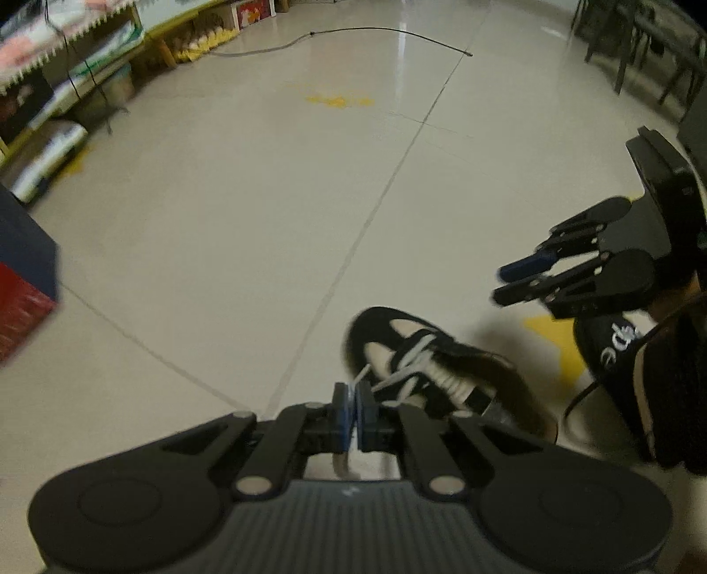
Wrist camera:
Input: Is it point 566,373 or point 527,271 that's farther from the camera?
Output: Point 566,373.
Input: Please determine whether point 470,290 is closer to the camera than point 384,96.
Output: Yes.
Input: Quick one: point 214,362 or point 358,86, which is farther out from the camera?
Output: Point 358,86.
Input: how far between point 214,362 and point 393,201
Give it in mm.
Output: ~326 mm.
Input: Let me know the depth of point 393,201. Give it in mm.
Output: ~460 mm.
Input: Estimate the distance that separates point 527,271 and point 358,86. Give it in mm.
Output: ~627 mm.
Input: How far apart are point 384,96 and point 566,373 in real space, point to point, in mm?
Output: ~633 mm.
